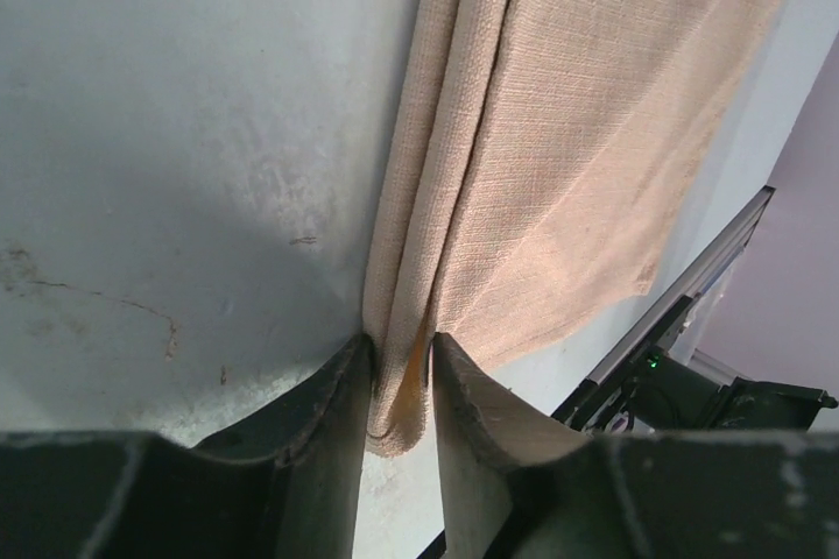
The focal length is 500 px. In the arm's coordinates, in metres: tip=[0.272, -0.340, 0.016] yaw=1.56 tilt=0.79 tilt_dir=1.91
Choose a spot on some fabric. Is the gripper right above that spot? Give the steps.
Fabric: at (568, 93)
Where the gripper would land: (392, 341)
Error right in the picture ≈ 0.074 m
Error up in the picture ≈ 0.058 m
Picture right, in the arm's axes = (cos(yaw), sin(yaw)) = (cos(1.56), sin(1.56)) = (0.011, 1.000)
Picture up, in the arm's axes = (-sin(yaw), cos(yaw)) = (-1.000, 0.011)
Move = error right × picture right + error up × picture up = 0.074 × (0.011, 1.000) + 0.058 × (-1.000, 0.011) = (-0.057, 0.075) m
New position = tip + move = (0.272, -0.340) + (-0.057, 0.075) = (0.215, -0.265) m
Length of the move = √((-0.057)² + 0.075²) = 0.094 m
Lined up (within 0.02 m)? 0.094 ≥ 0.02, so no
